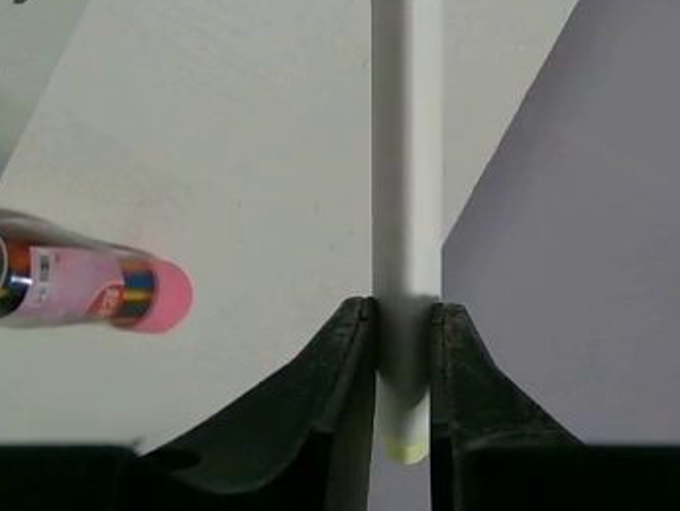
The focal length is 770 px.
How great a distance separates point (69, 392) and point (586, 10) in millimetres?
607

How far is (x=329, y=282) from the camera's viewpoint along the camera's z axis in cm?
63.7

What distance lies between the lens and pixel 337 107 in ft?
1.722

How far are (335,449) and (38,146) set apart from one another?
1.061ft

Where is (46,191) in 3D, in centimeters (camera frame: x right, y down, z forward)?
(-14.0, -3.1, 38.8)

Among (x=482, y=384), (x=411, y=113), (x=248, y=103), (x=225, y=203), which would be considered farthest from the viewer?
(x=225, y=203)

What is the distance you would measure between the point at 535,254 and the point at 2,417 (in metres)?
0.511

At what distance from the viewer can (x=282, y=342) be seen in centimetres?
62.7

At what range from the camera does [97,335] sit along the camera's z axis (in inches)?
18.32

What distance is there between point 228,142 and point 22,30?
0.273 metres

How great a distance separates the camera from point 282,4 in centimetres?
43.8

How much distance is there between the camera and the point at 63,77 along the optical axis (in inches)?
14.25

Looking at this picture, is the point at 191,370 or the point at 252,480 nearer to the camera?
the point at 252,480

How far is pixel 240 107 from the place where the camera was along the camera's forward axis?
0.457m

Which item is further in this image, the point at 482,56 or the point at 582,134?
the point at 582,134

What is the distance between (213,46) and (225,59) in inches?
0.50

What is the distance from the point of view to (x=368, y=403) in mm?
127

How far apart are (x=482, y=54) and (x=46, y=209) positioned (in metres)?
0.388

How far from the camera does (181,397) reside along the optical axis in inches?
22.14

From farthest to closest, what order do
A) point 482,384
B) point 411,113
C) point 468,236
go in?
point 468,236 > point 411,113 > point 482,384

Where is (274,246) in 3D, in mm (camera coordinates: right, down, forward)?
(-45, -7, 553)

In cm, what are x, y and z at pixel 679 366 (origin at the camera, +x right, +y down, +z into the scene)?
(31.7, 10.4, 69.3)
